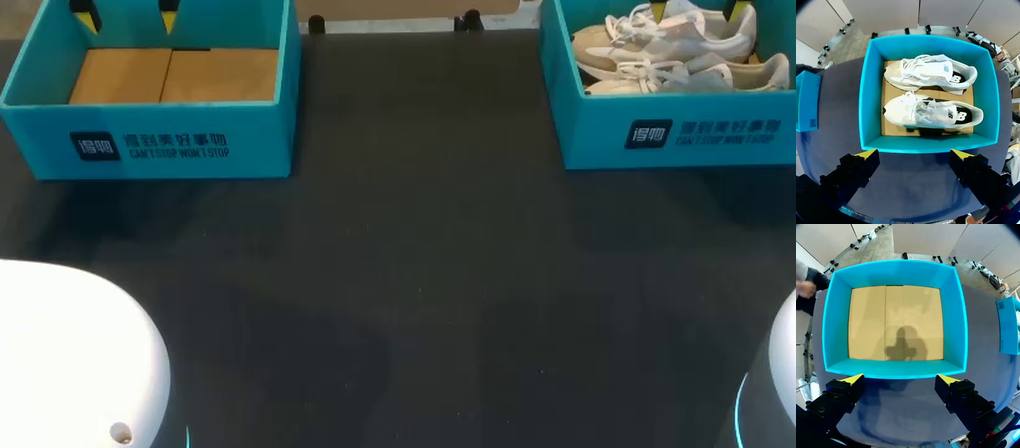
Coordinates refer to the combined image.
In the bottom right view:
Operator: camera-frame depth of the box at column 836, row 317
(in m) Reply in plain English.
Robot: The distance from the camera to the box at column 836, row 317 is 0.243m.
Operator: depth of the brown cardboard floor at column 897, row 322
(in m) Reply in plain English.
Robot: The distance from the camera to the brown cardboard floor at column 897, row 322 is 0.339m.
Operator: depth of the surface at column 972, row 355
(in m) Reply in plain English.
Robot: The distance from the camera to the surface at column 972, row 355 is 0.366m.
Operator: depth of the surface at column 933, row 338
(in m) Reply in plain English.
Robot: The distance from the camera to the surface at column 933, row 338 is 0.348m.
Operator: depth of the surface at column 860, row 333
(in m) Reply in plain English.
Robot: The distance from the camera to the surface at column 860, row 333 is 0.326m.
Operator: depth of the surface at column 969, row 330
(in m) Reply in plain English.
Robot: The distance from the camera to the surface at column 969, row 330 is 0.366m.
